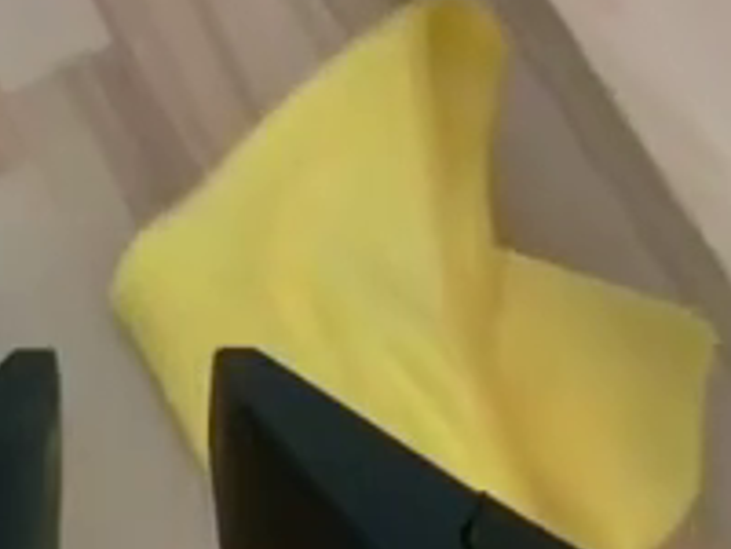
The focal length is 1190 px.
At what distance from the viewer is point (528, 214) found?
0.405 metres

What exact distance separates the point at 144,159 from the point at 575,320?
0.449ft

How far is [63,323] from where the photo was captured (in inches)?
14.28

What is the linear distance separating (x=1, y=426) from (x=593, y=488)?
28.1 cm

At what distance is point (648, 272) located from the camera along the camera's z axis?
40.9 cm

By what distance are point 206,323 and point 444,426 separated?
0.070 m

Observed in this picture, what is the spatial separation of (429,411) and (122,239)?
10.8cm

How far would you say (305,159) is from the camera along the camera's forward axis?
1.221ft

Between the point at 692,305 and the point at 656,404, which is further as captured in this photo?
the point at 692,305

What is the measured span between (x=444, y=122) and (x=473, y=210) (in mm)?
31

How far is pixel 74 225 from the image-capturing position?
37.0 centimetres

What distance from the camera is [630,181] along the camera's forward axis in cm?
25.6

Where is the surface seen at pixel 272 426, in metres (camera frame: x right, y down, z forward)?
(-0.007, 0.011, 0.093)

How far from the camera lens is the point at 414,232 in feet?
1.183

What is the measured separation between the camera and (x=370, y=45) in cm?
39.4

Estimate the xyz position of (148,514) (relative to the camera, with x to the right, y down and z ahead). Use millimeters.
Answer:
(-64, 71, 356)

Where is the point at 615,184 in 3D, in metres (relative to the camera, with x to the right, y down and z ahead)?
(0.076, -0.029, 0.414)

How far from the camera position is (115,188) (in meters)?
0.376

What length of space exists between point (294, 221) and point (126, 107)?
71 millimetres

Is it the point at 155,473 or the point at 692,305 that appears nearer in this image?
the point at 155,473
